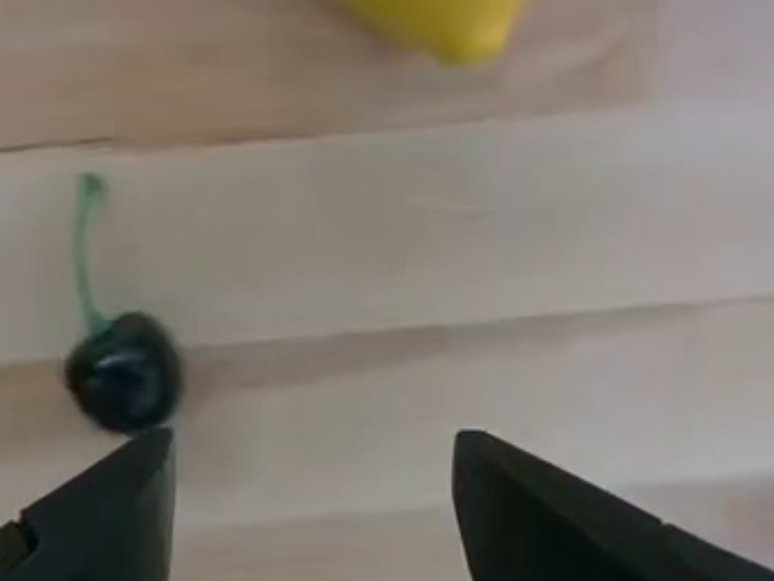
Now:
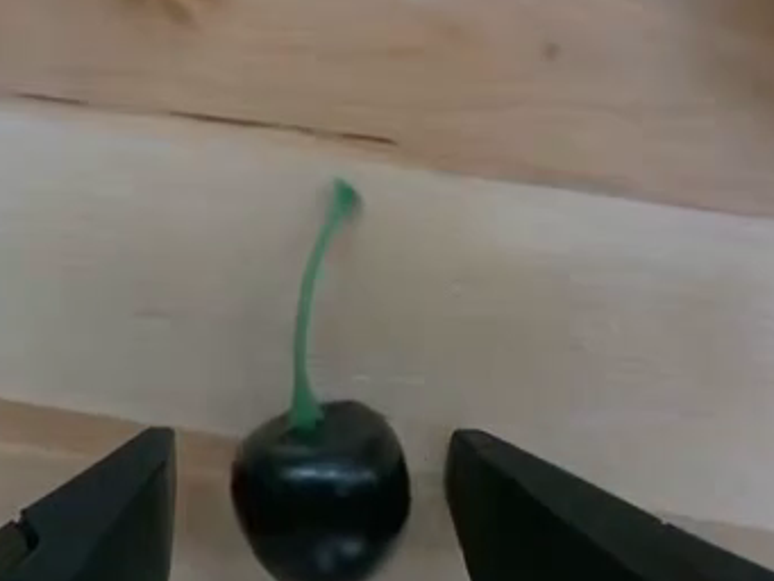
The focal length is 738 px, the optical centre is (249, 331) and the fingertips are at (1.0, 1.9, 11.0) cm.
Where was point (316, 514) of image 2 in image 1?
[124, 389]
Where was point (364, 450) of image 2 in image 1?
[138, 338]
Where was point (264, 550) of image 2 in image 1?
[96, 417]
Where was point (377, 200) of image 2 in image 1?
[112, 180]
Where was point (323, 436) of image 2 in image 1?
[112, 338]
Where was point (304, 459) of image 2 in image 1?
[103, 354]
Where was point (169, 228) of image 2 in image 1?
out of view
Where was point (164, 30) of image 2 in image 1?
out of view
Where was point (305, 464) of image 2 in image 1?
[104, 356]
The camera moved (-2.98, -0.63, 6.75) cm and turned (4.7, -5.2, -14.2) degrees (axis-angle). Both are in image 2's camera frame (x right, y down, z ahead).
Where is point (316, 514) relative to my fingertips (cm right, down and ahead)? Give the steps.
Same point in image 1: (124, 389)
Lens distortion: small
Corrected for the turn = (124, 389) rotated by (-4.7, 5.2, 14.2) degrees = (173, 425)
Shift in x = 173 - 316 = -143 px
Pixels from centre = 173 - 249 = -76 px
Depth = (focal length * move right - pixels from centre * move ahead) / shift = (738 * (-2.98) - (-76) * 6.75) / (-143) = (-2199.24 - (-513)) / (-143) = -1686.24 / (-143) = 11.8 cm
Right of the camera = (x - centre x) * depth / focal length = (316 - 249) * 11.8 / 738 = 1.1 cm
Down from the camera = (y - centre y) * depth / focal length = (514 - 331) * 11.8 / 738 = 2.9 cm
Offset = (right, down, depth) - fingertips = (1.1, 2.9, 11.8) - (1.0, 1.9, 11.0) = (0.1, 1.0, 0.8) cm
Between the fingers? maybe
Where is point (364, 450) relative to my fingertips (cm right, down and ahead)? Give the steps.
Same point in image 1: (138, 338)
Lens distortion: small
Corrected for the turn = (138, 338) rotated by (-4.7, 5.2, 14.2) degrees = (199, 379)
Shift in x = 199 - 364 = -165 px
Pixels from centre = 199 - 249 = -50 px
Depth = (focal length * move right - pixels from centre * move ahead) / shift = (738 * (-2.98) - (-50) * 6.75) / (-165) = (-2199.24 - (-337.5)) / (-165) = -1861.74 / (-165) = 11.3 cm
Right of the camera = (x - centre x) * depth / focal length = (364 - 249) * 11.3 / 738 = 1.8 cm
Down from the camera = (y - centre y) * depth / focal length = (450 - 331) * 11.3 / 738 = 1.8 cm
Offset = (right, down, depth) - fingertips = (1.8, 1.8, 11.3) - (1.0, 1.9, 11.0) = (0.8, -0.1, 0.3) cm
Between the fingers? yes
